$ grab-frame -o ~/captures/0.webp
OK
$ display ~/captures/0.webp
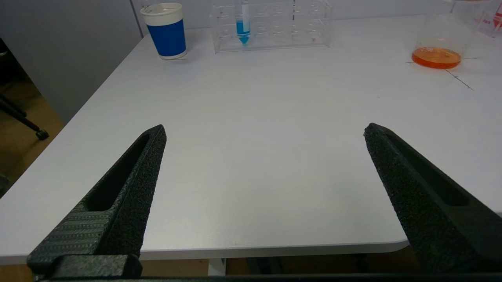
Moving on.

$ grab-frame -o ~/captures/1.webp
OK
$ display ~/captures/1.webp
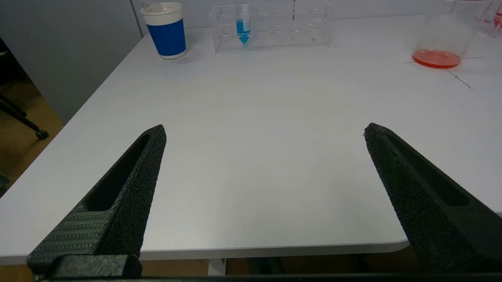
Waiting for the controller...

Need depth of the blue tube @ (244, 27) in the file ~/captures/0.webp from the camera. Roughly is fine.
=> 20 in
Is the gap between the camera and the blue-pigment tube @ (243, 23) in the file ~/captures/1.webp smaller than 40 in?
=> yes
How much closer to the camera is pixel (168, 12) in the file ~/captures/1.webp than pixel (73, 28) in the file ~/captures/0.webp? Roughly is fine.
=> 11 in
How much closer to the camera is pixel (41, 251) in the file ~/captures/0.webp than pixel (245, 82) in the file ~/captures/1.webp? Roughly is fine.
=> 14 in
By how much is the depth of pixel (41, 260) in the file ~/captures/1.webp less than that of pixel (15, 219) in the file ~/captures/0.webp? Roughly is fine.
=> 8 in
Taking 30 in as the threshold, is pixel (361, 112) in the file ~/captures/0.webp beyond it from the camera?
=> no
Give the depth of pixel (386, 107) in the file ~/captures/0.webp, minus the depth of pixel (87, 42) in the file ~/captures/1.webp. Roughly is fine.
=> -16 in
